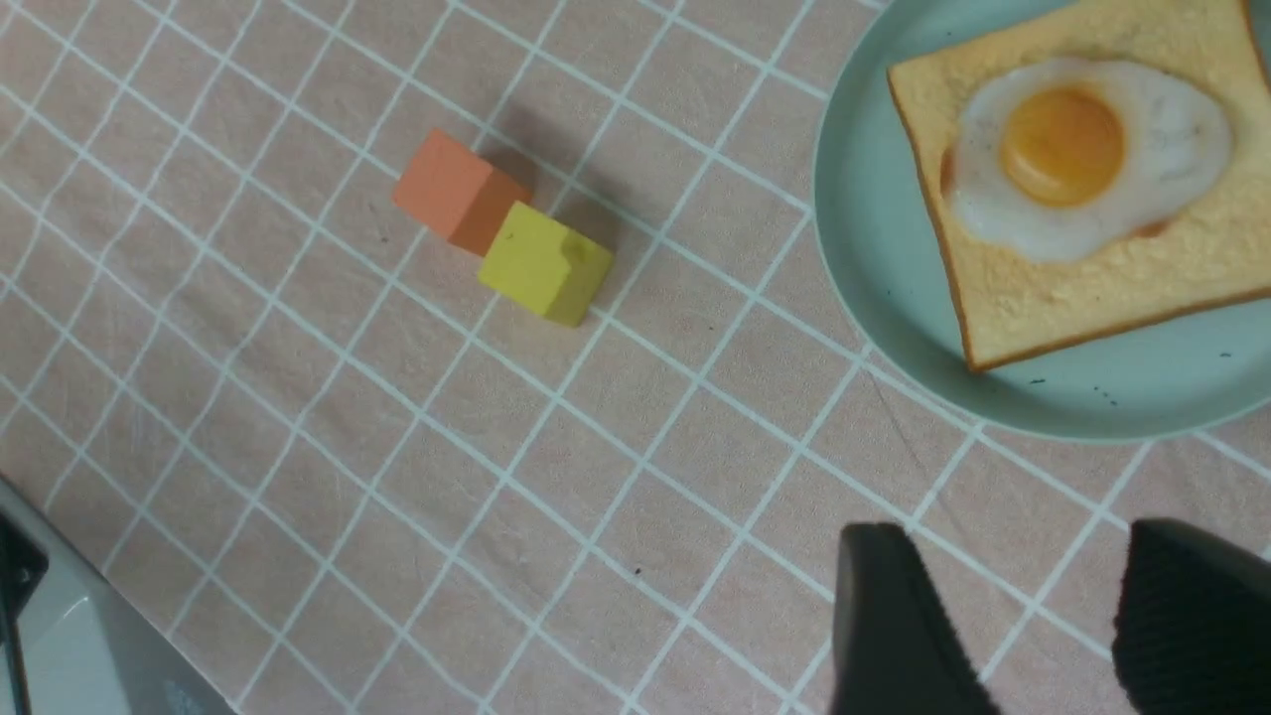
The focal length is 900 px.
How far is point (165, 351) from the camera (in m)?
0.438
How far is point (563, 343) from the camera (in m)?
0.377
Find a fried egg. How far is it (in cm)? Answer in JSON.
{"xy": [1092, 147], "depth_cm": 29.9}
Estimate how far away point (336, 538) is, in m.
0.400
